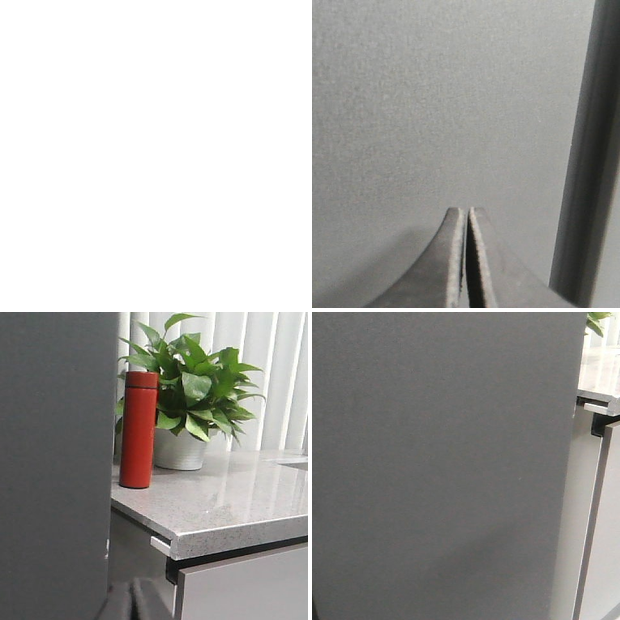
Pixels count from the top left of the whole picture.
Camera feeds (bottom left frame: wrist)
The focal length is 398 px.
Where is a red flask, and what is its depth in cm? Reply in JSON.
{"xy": [138, 430], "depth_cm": 85.8}
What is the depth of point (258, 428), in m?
1.599
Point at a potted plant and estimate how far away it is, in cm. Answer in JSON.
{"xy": [190, 389], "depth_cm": 96.9}
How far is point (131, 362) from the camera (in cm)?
105.2
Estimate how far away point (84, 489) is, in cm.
44.2
